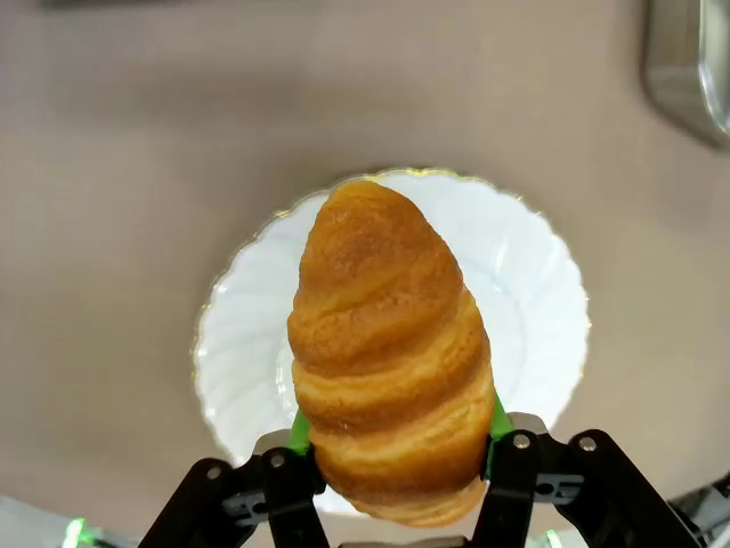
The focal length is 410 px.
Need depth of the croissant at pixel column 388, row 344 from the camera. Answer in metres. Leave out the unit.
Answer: 0.094
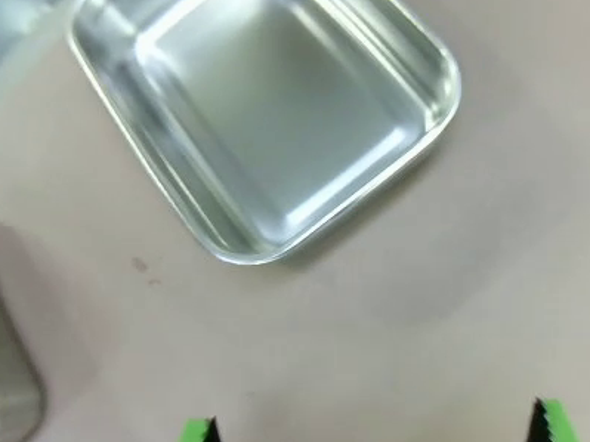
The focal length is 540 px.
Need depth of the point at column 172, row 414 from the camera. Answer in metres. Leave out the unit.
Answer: 0.264
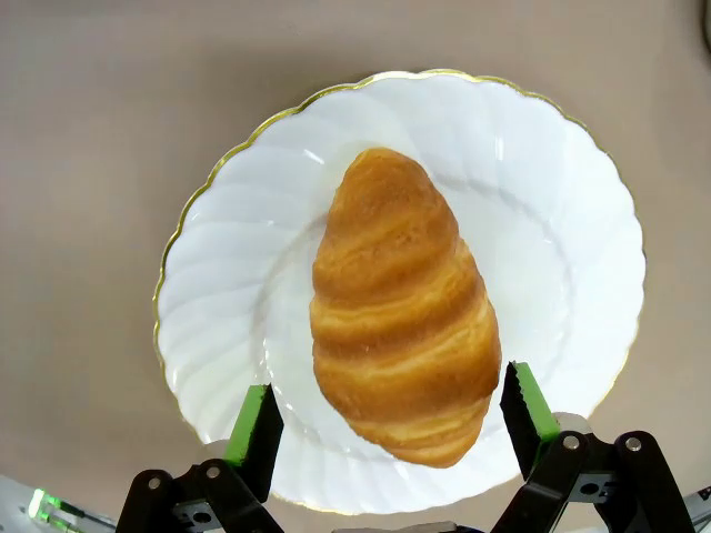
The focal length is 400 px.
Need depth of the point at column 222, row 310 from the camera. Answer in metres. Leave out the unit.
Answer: 0.150
